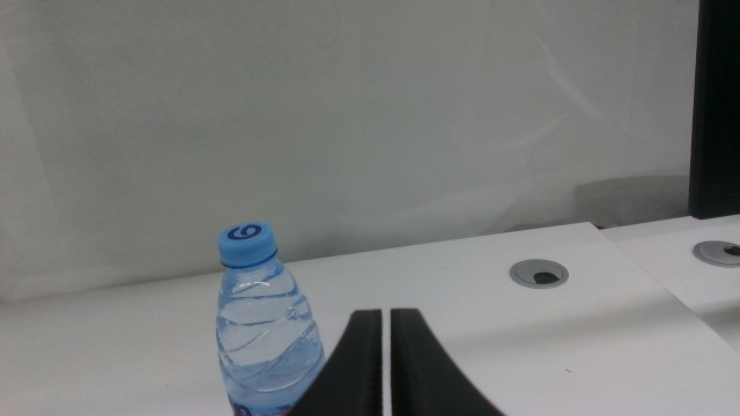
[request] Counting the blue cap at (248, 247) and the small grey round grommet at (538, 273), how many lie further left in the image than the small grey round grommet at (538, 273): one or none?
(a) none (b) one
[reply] b
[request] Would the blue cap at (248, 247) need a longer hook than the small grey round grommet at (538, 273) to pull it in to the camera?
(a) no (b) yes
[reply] a
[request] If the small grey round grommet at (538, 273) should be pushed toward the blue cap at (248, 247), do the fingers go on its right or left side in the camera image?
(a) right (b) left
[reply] a
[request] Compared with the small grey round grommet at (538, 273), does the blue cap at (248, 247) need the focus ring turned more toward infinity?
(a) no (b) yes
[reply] a
